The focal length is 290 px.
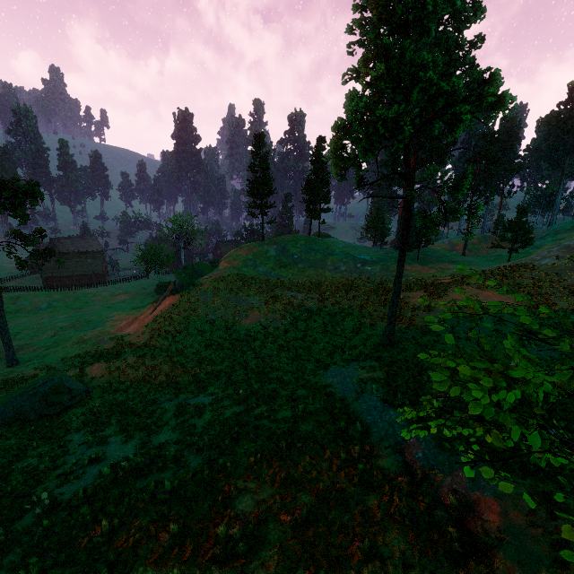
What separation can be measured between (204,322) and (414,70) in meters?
26.2

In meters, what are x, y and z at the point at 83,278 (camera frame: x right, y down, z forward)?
(-50.25, -2.11, 71.00)

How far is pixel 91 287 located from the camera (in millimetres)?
64500

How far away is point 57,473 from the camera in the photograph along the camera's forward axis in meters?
12.6

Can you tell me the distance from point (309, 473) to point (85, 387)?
22.4m

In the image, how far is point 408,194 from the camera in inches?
602

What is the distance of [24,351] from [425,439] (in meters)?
46.0

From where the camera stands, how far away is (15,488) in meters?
11.8

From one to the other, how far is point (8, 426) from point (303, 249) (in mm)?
37817

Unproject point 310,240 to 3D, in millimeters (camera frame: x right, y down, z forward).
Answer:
(4079, -7926, 49250)

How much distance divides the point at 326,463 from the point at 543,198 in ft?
290

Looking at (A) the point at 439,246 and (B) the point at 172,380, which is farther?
(A) the point at 439,246

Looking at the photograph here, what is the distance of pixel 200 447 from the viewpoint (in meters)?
11.9

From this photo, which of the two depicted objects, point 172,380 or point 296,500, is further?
point 172,380

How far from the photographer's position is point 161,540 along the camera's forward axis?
7203 mm

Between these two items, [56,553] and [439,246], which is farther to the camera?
[439,246]

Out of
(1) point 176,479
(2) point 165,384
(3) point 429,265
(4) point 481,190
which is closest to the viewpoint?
(1) point 176,479

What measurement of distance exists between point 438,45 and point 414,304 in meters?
40.8

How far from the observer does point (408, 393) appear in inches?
499

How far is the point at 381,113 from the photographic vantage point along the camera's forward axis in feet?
43.0

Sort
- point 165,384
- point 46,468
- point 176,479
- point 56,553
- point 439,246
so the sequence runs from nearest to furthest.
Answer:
1. point 56,553
2. point 176,479
3. point 46,468
4. point 165,384
5. point 439,246

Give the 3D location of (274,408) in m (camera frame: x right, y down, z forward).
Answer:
(-0.63, 6.32, 14.91)

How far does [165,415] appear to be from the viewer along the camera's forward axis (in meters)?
16.6
